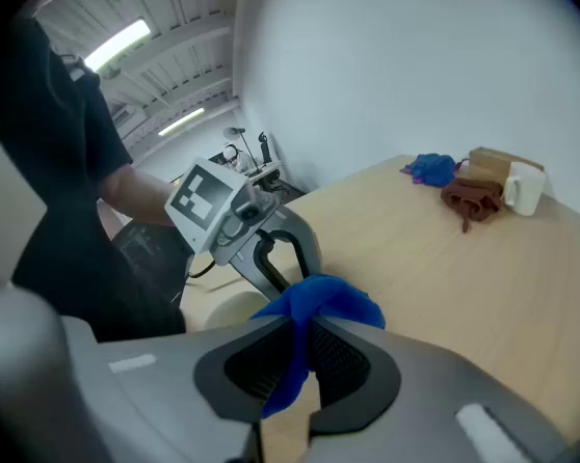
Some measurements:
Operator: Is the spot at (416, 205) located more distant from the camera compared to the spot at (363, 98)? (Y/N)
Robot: N
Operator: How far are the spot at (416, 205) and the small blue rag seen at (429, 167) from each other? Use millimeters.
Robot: 159 mm
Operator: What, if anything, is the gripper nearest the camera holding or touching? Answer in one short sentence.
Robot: It is holding a blue cloth between its fingers.
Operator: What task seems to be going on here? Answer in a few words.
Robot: Handling cloths on a table
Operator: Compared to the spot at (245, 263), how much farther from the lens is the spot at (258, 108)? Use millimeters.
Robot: 2259 mm
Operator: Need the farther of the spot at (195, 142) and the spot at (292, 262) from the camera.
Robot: The spot at (195, 142)
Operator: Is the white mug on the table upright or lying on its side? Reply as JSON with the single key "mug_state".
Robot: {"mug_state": "upright"}
